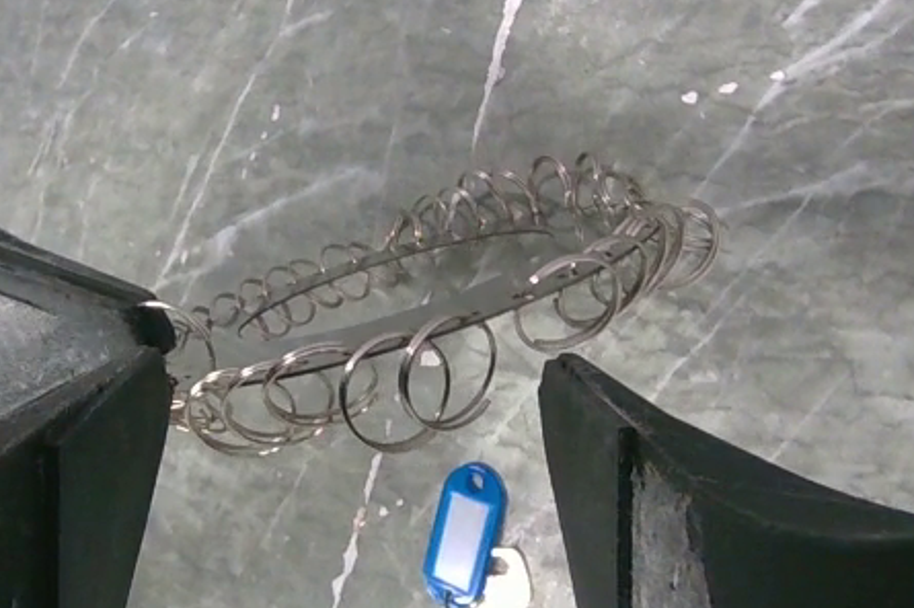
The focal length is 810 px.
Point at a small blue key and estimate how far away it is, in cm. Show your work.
Pixel: (473, 502)
Endpoints: (447, 607), (482, 465)
Size in pixels = sqrt((482 - 447)^2 + (607 - 465)^2) = 146 px
True size ≈ 5.0 cm
Depth = focal length * true size / size in pixels = 810 * 5.0 / 146 = 27.7 cm
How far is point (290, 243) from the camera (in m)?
0.334
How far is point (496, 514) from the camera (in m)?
0.264
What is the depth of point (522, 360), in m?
0.266
